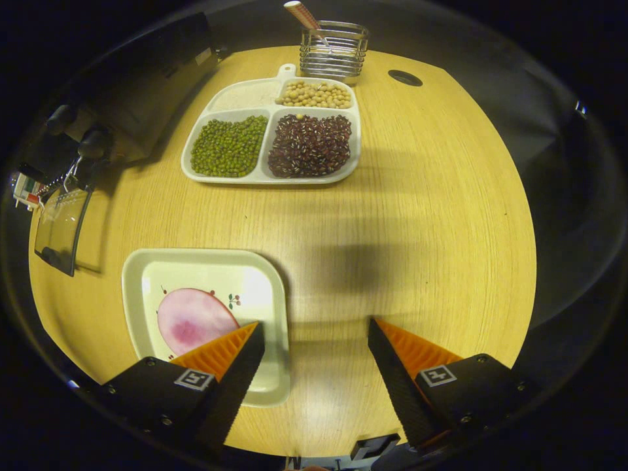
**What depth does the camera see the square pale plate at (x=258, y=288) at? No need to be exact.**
14 centimetres

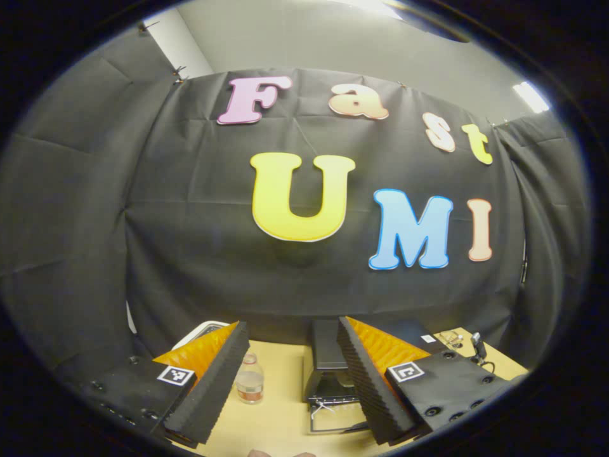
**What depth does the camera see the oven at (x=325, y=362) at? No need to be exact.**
34 centimetres

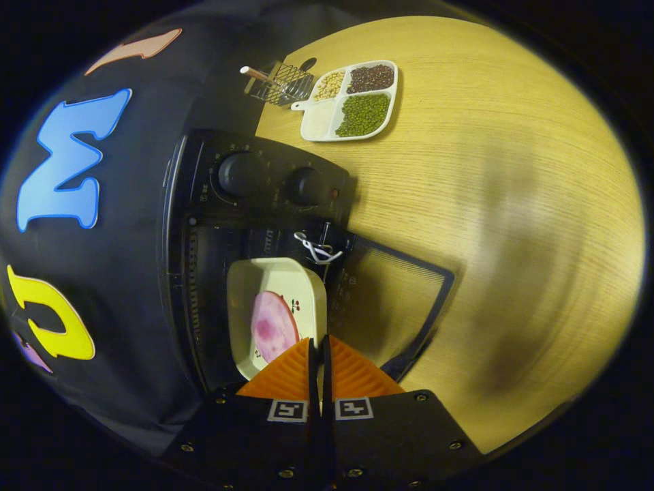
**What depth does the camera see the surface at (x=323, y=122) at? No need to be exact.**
25 centimetres

